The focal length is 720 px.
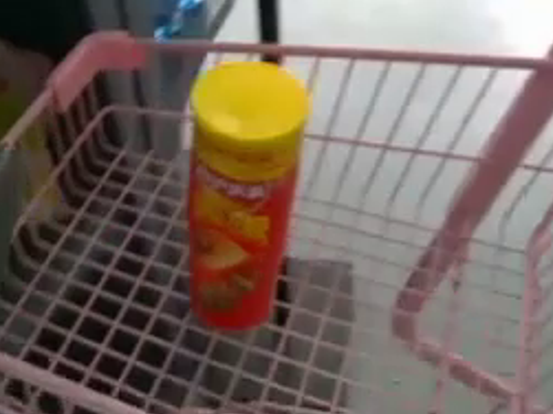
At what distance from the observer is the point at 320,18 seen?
193.0cm

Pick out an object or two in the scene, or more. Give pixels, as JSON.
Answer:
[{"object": "cart", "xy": [419, 58]}]

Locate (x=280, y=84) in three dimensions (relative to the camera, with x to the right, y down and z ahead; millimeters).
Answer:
(2, -69, 409)

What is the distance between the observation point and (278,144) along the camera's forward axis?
0.39 m

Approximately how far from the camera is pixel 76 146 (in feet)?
1.95

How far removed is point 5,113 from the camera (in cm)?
61.6

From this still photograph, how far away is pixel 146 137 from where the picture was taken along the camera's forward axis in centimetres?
67.6

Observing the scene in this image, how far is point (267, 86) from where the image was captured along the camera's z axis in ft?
1.33

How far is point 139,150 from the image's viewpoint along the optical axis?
669 mm

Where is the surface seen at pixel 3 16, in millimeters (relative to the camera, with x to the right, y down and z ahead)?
(-242, -168, 618)

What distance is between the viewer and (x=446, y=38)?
1.86 meters
